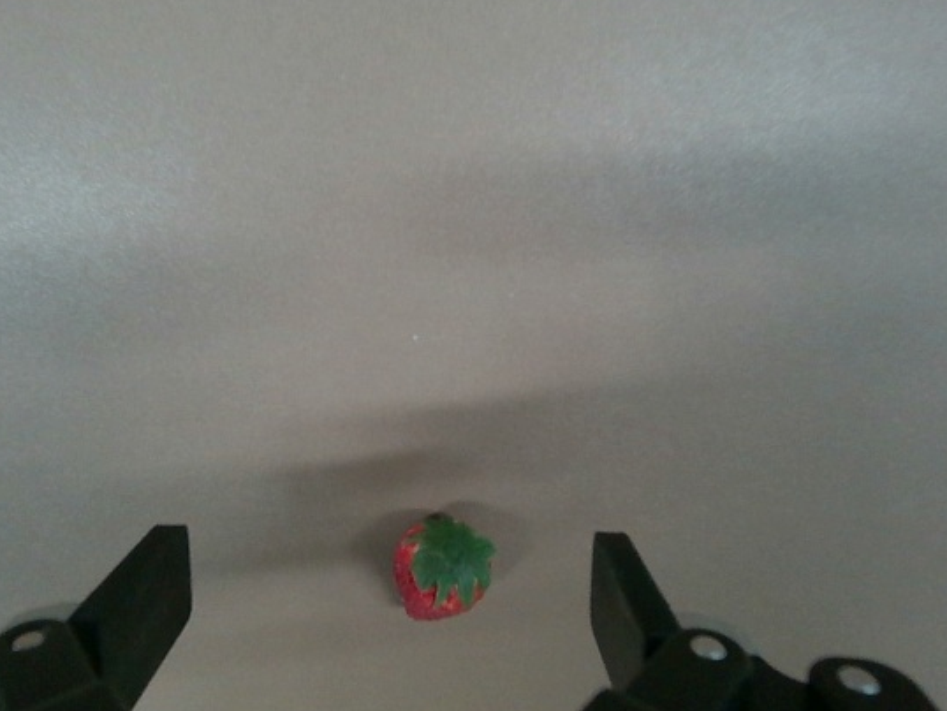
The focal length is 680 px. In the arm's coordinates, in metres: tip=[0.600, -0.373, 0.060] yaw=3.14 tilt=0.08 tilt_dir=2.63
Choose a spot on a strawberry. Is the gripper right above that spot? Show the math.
Strawberry: pixel (442, 564)
Spot straight below the gripper: (391, 474)
Gap right in the picture ≈ 0.016 m
Gap up in the picture ≈ -0.023 m
Picture right, in the arm's axes = (cos(yaw), sin(yaw)) = (cos(3.14), sin(3.14)) = (-1.000, 0.002)
Picture up, in the arm's axes = (-sin(yaw), cos(yaw)) = (-0.002, -1.000)
Move = gap right · picture right + gap up · picture up = 0.016 · (-1.000, 0.002) + (-0.023) · (-0.002, -1.000) = (-0.016, 0.023) m
Target = tip + move = (0.600, -0.373) + (-0.016, 0.023) = (0.584, -0.350) m
Distance to move = √((-0.016)² + 0.023²) = 0.028 m
Lined up (within 0.02 m)? 0.028 ≥ 0.02, so no
